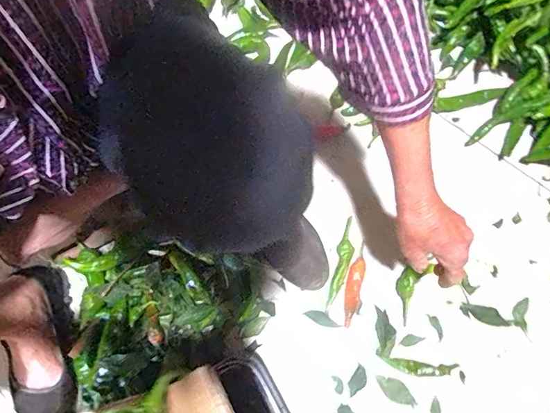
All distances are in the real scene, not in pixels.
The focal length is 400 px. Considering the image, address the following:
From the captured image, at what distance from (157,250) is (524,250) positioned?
0.578m

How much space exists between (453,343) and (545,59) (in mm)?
474

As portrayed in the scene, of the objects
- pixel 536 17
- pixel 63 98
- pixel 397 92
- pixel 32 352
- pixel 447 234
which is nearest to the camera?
pixel 63 98

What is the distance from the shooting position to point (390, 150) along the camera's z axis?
389 millimetres

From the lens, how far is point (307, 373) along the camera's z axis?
0.580 meters

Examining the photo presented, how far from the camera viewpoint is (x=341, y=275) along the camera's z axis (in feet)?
2.012

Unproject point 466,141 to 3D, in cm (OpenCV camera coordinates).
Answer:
(34.0, -11.4, 70.3)

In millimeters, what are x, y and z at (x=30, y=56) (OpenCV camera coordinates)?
(-145, -89, 235)

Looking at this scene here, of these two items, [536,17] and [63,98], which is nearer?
[63,98]

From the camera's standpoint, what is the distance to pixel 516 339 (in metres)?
0.579

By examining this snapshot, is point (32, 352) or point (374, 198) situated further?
point (374, 198)

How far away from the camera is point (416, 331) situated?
1.932 feet

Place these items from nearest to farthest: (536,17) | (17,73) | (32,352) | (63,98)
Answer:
(17,73), (63,98), (32,352), (536,17)

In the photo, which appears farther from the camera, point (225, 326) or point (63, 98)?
point (225, 326)

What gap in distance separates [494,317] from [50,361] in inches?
25.40

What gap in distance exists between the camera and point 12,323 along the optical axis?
0.498 m

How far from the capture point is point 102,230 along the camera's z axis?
641 mm

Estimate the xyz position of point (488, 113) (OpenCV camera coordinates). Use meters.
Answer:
(0.381, -0.166, 0.706)

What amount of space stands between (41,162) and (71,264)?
0.345m

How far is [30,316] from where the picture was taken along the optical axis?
533mm

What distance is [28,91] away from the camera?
10.05 inches

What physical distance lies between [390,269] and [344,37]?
1.312ft

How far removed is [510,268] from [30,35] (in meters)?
0.667
